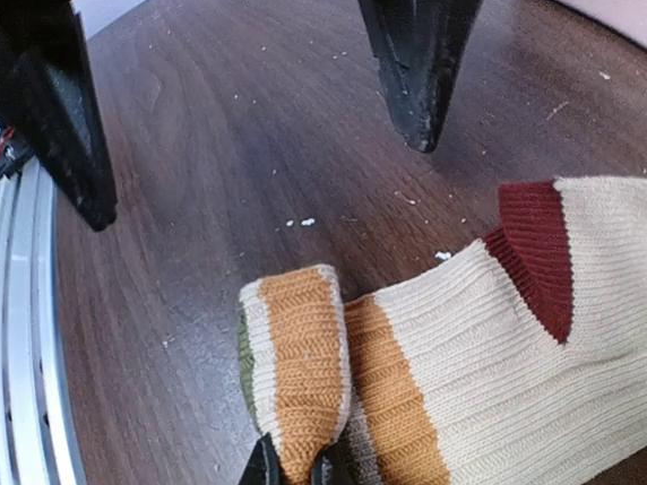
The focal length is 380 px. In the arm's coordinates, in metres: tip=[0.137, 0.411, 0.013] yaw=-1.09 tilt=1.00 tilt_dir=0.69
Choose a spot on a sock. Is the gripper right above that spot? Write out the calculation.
Sock: pixel (484, 380)
Going straight down, the gripper lands at: (307, 454)
Error right in the picture ~ 0.051 m
Error up in the picture ~ 0.014 m
Picture right, in the arm's axes = (cos(yaw), sin(yaw)) = (cos(-1.09), sin(-1.09)) = (0.462, -0.887)
Picture up, in the arm's axes = (-sin(yaw), cos(yaw)) = (0.887, 0.462)
Move = error right * picture right + error up * picture up = 0.051 * (0.462, -0.887) + 0.014 * (0.887, 0.462) = (0.036, -0.039) m
Goal = tip + move = (0.137, 0.411) + (0.036, -0.039) = (0.173, 0.372) m
Length of the move = sqrt(0.036**2 + (-0.039)**2) = 0.053 m
Lined up (within 0.02 m)? 0.053 >= 0.02, so no
